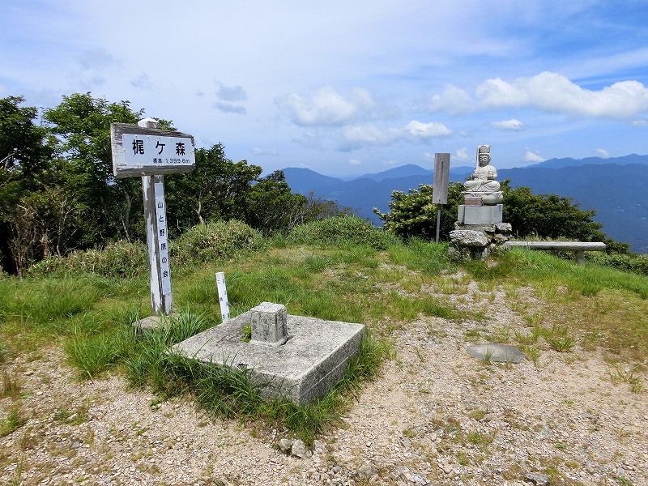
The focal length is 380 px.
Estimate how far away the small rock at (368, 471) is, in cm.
250.8
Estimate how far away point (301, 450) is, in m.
2.63
